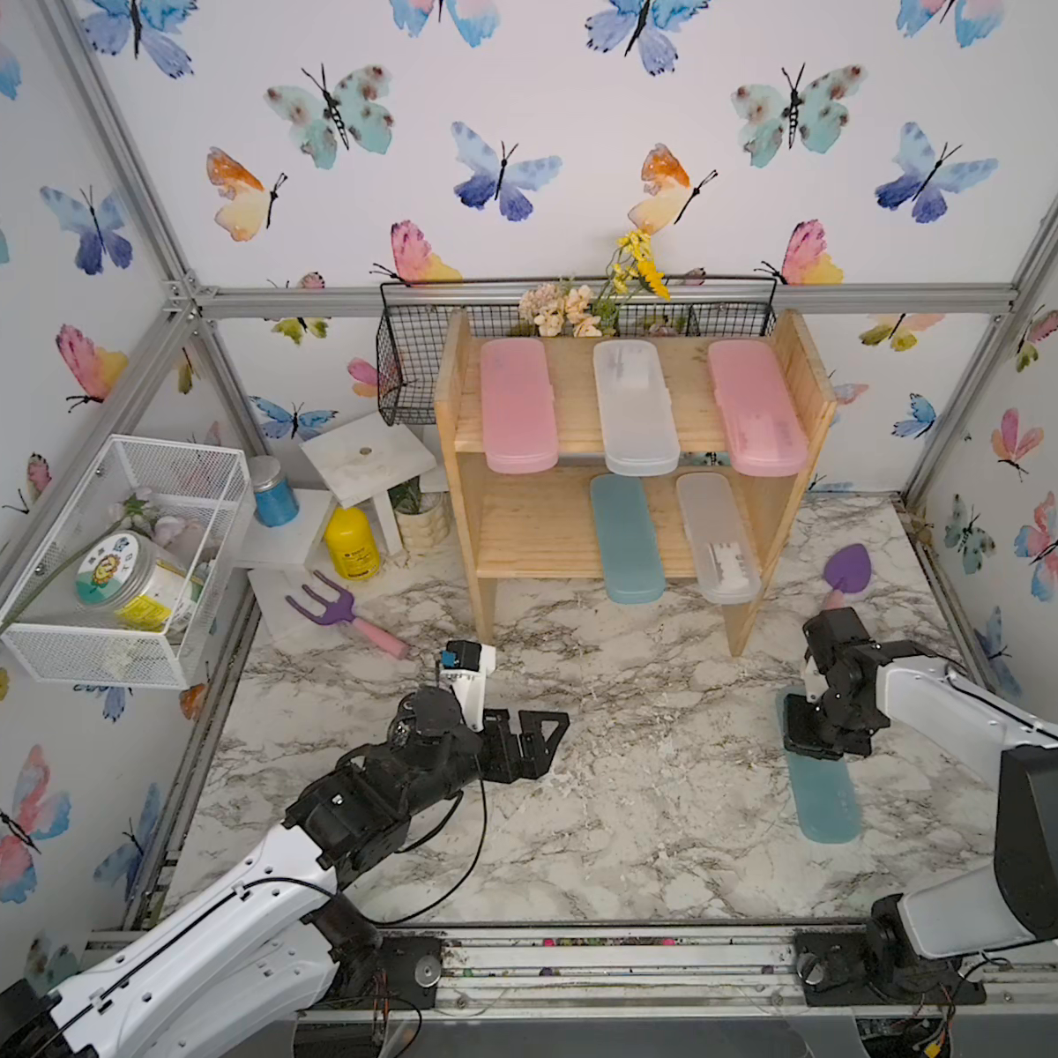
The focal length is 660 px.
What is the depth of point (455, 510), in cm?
77.0
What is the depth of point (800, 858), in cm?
84.0
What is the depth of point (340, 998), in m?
0.664
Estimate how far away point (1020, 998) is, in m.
0.742
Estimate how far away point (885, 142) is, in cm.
82.8
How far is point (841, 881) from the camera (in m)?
0.819
